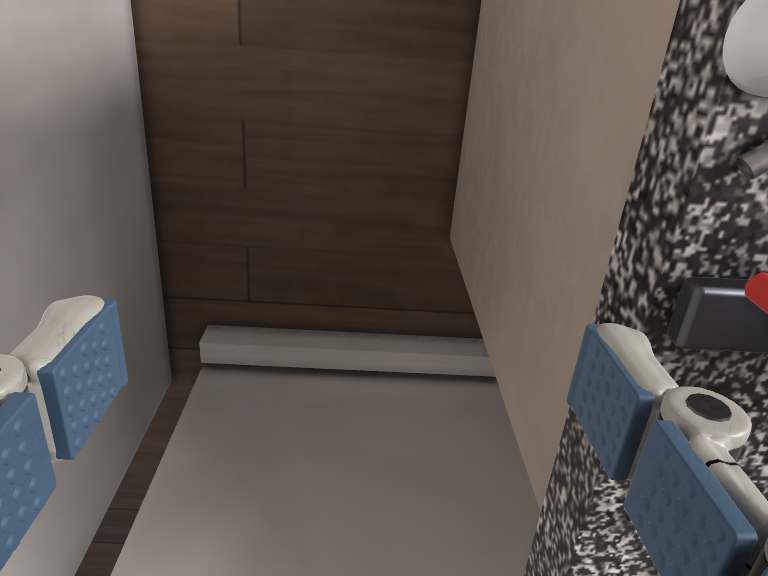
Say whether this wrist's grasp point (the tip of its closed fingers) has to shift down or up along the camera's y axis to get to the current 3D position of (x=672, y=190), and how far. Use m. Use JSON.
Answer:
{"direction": "up", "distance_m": 0.071}

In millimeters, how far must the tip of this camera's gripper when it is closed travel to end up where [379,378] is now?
1263

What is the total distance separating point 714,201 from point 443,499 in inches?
34.01

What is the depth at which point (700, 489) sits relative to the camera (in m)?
0.092

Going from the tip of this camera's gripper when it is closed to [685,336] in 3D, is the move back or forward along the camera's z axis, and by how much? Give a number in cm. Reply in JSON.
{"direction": "forward", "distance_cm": 18.3}

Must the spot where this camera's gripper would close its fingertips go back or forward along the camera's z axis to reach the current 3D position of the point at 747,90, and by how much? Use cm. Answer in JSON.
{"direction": "forward", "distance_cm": 15.3}

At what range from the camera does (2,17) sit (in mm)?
709

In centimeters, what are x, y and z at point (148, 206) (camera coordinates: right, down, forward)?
(-50.0, -17.3, 124.5)

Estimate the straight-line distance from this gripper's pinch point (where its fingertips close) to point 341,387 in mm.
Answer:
1227

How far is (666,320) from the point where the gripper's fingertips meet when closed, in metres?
0.284

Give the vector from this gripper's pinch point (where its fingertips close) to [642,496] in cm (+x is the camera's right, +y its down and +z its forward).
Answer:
(5.5, 2.4, -3.1)

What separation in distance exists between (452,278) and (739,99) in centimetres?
107.3

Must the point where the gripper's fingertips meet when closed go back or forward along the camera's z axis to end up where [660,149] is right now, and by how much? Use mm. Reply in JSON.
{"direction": "forward", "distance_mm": 215}

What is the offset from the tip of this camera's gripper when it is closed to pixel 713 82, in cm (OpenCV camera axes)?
(17.8, -12.1, 16.5)

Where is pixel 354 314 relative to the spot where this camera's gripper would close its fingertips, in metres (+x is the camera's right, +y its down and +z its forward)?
(-0.064, 0.049, 1.268)

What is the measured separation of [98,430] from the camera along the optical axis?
105.4 cm

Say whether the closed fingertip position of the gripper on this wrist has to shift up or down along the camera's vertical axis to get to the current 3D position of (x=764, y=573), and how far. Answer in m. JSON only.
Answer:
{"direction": "down", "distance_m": 0.024}

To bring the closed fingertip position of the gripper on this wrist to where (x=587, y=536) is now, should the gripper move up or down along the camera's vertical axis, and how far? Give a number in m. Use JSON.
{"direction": "down", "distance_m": 0.173}

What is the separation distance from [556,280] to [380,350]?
2.610 ft

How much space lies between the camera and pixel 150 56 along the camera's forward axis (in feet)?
3.725
